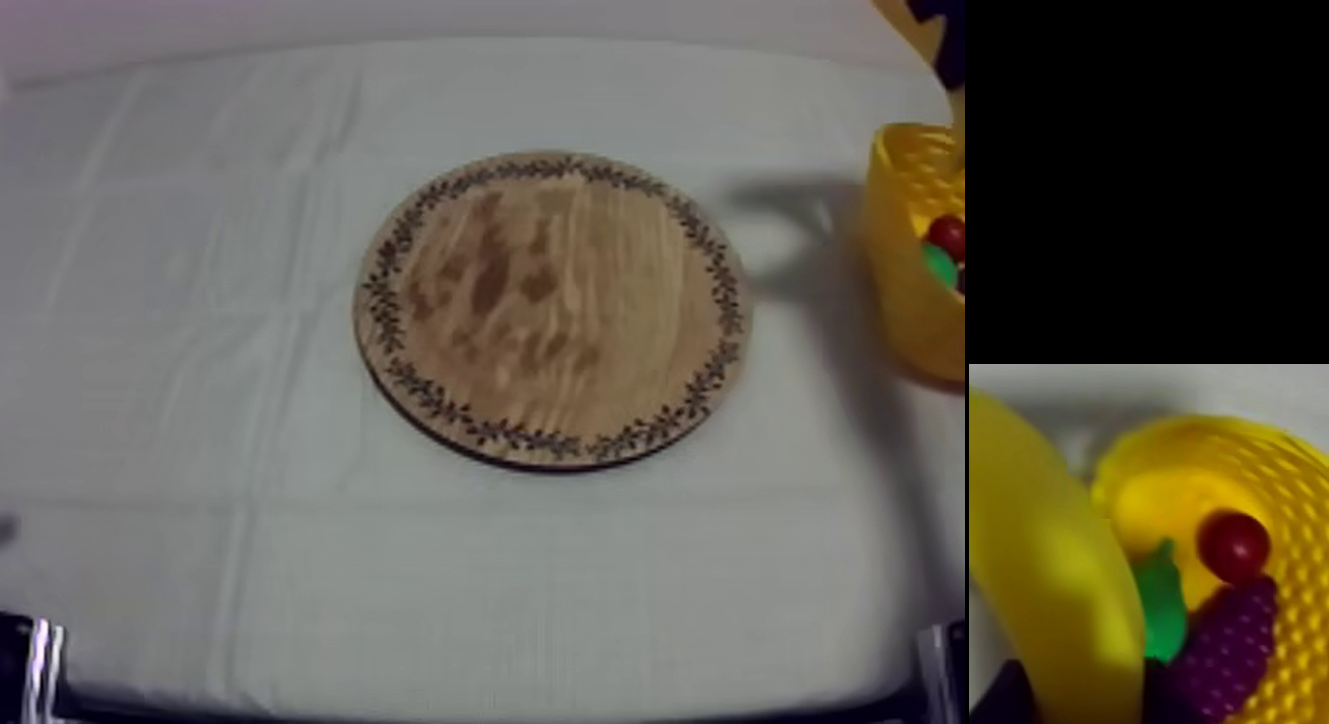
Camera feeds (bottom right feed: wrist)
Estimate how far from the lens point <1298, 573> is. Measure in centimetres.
The camera is 35.5 centimetres from point <1298, 573>.

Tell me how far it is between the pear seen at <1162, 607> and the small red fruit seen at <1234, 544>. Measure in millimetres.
Close to 67 millimetres.

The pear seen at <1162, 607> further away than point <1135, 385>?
No

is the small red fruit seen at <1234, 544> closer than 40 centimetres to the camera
Yes

